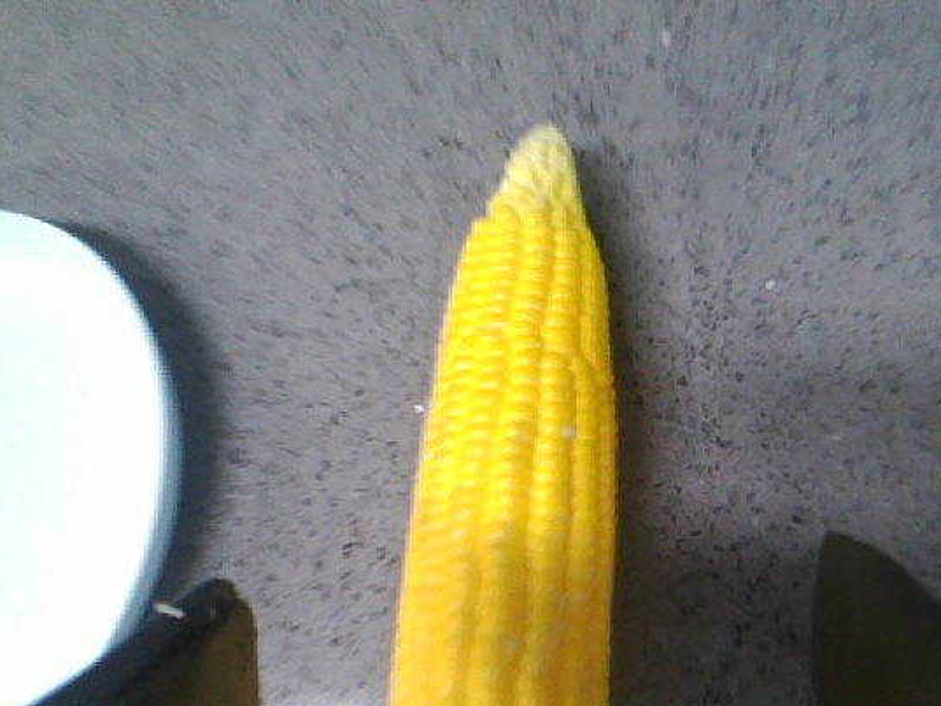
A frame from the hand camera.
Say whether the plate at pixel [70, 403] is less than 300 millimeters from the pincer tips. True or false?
true

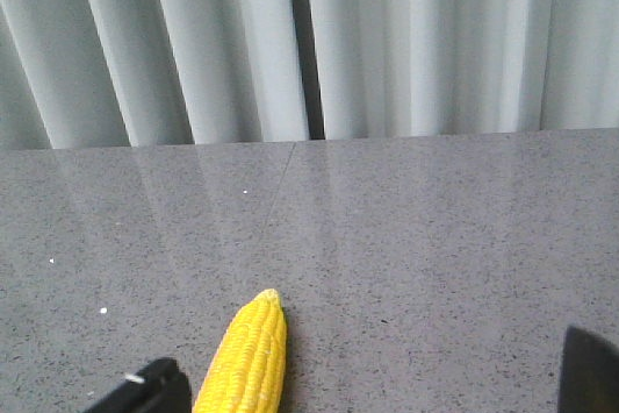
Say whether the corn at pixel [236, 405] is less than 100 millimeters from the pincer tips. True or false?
false

